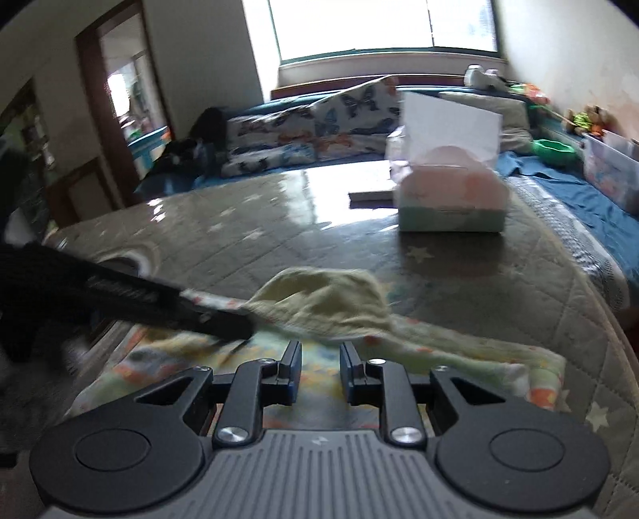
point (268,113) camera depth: 1.76m.
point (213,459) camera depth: 0.05m.
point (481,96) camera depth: 1.41m.
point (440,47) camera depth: 1.90m.
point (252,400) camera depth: 0.07m.
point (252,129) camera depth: 1.71m.
